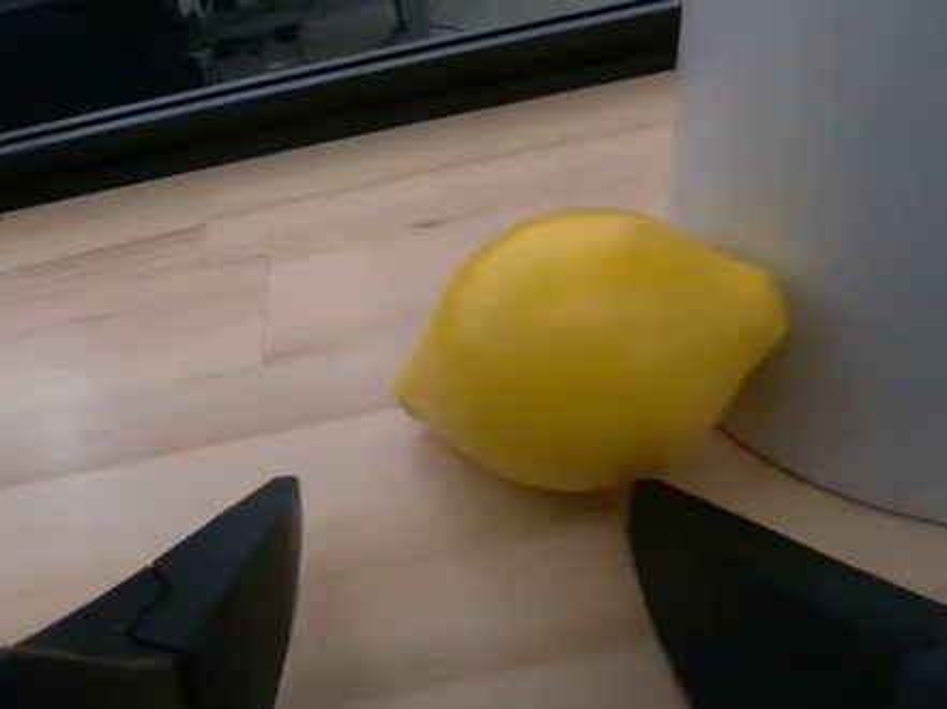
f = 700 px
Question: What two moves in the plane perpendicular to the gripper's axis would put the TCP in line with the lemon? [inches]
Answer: right: 0.6 inches, then up: 1.3 inches

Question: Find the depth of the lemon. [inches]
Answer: about 3.4 inches

